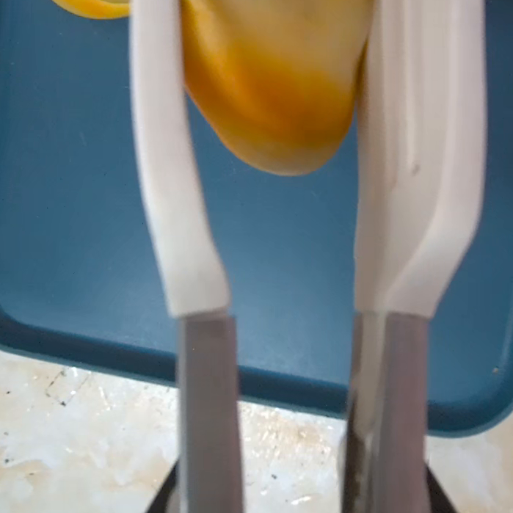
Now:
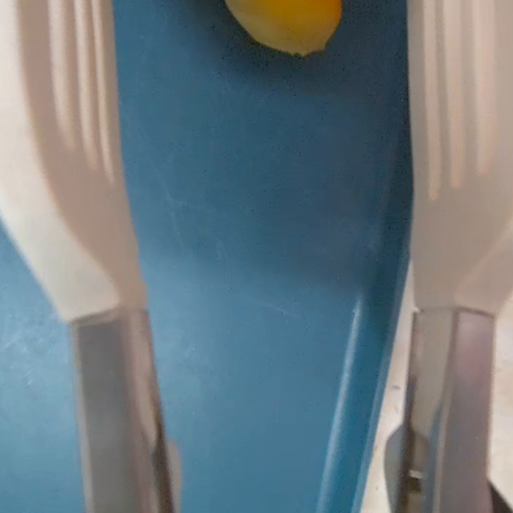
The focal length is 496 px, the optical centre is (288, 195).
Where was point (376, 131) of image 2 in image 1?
out of view
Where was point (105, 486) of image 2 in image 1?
moved
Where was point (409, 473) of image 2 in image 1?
on the gripper
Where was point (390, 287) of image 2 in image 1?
out of view
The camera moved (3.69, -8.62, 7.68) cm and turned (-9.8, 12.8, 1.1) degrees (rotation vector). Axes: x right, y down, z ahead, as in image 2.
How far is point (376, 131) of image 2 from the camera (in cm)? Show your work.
Same point in image 1: out of view, so can't triangulate
Depth ≈ 13.7 cm
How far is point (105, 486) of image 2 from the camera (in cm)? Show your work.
Same point in image 1: it moved, so can't triangulate
Depth ≈ 5.8 cm
